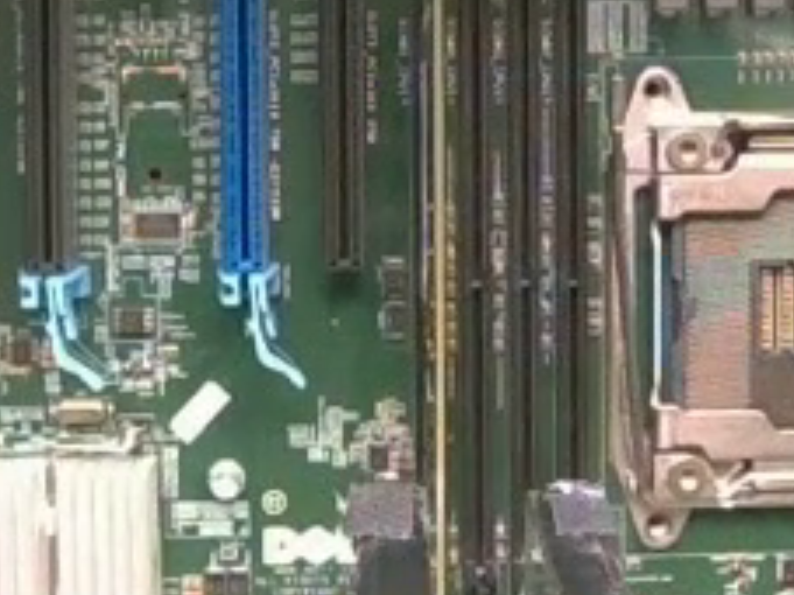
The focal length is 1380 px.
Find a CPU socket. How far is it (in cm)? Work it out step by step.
Location: (788, 246)
Edge pixels: (783, 118), (789, 507)
Apparent span = √((789 - 783)² + (507 - 118)²) = 389 px
Actual span ≈ 8.3 cm
Depth = focal length × actual span / apparent span = 1380 × 8.3 / 389 = 29.4 cm
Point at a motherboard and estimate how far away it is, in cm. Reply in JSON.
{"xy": [257, 61], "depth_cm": 28.8}
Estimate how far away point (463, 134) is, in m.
0.295
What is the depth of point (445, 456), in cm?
29.3
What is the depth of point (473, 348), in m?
0.294
